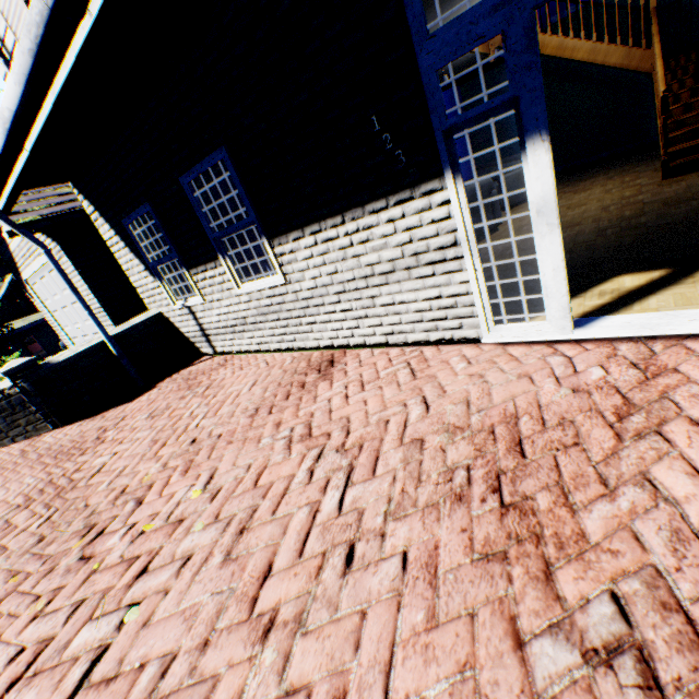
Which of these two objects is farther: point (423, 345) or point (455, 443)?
point (423, 345)

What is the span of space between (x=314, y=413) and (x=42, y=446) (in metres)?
4.42

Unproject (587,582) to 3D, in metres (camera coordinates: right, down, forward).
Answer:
(0.98, 0.96, 1.44)

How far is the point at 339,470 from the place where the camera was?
8.34 feet

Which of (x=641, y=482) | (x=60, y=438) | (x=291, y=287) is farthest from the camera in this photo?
(x=60, y=438)

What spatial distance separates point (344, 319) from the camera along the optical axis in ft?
13.8

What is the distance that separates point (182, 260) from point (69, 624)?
4542 millimetres

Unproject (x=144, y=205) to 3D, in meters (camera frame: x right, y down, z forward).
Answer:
(-2.99, -2.10, 5.11)

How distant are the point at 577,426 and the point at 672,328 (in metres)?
1.15

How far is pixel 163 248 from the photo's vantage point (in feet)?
19.6

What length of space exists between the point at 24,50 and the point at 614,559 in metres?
4.67

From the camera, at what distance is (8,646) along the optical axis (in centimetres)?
213

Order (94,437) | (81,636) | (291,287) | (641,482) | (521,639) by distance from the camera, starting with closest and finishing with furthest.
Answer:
(521,639) < (641,482) < (81,636) < (291,287) < (94,437)

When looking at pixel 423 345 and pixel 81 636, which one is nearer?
pixel 81 636

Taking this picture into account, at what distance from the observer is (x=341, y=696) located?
1.38 meters

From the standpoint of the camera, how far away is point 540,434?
2213mm

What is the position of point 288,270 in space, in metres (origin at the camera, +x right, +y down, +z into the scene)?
(-0.74, -0.97, 4.28)

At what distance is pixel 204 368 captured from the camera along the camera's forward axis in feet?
19.4

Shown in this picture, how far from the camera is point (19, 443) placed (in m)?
5.32

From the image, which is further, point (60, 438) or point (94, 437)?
point (60, 438)

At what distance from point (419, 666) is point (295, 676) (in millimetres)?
540

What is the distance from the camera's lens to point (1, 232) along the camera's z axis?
9.34 metres

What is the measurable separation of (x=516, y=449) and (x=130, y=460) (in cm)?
382
